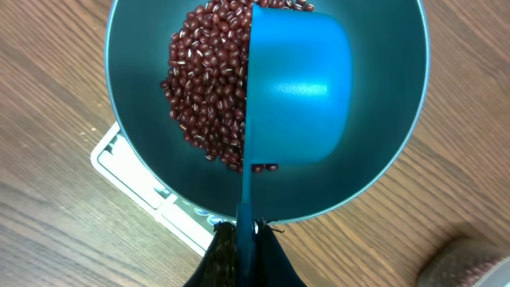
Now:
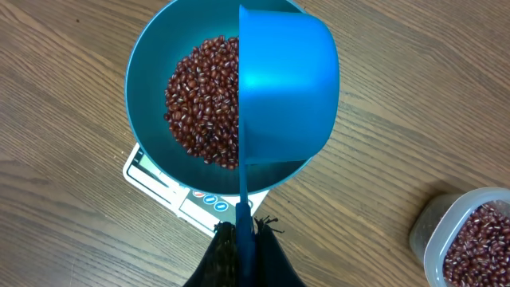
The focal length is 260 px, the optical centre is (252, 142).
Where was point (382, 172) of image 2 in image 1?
[407, 204]
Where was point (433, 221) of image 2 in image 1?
[460, 273]
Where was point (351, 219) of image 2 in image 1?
[362, 251]
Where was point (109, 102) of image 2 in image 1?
[82, 58]
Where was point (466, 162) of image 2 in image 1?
[498, 207]
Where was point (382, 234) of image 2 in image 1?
[391, 271]
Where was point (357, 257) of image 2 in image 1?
out of view
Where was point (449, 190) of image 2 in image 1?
[473, 234]
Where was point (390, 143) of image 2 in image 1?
[425, 172]
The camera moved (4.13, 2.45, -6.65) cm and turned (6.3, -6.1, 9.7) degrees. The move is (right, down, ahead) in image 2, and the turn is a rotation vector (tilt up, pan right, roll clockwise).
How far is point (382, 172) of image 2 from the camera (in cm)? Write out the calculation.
Same point in image 1: (407, 204)
Lens distortion: small
With the camera's turn undone = (407, 204) rotated by (-6.3, 6.1, -9.7) degrees = (464, 208)
Disparity in x = 464 - 382 = 82 px
Pixels from centre = 464 - 252 = 212 px
Depth = (focal length × move right - pixels from centre × move ahead) / disparity = (260 × 4.13 - 212 × (-6.65)) / 82 = (1073.8 - (-1409.8)) / 82 = 2483.6 / 82 = 30.3 cm
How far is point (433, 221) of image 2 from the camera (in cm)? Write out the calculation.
Same point in image 1: (460, 273)
Lens distortion: small
With the camera's turn undone = (460, 273) rotated by (-6.3, 6.1, -9.7) degrees = (551, 281)
Disparity in x = 551 - 433 = 118 px
Pixels from centre = 551 - 252 = 299 px
Depth = (focal length × move right - pixels from centre × move ahead) / disparity = (260 × 4.13 - 299 × (-6.65)) / 118 = (1073.8 - (-1988.35)) / 118 = 3062.15 / 118 = 26.0 cm
